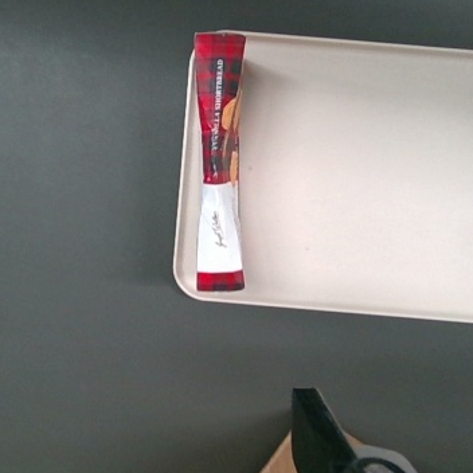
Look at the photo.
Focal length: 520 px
am i left of the tray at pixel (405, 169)
A. Yes B. No
A. Yes
My camera shows the tray; should I move up or down in this frame to point straight at it?
A. down B. up
B. up
Tell me how far into the scene the tray sits, measured from the camera.
A. 35.2 in B. 61.3 in C. 11.6 in D. 20.2 in
D. 20.2 in
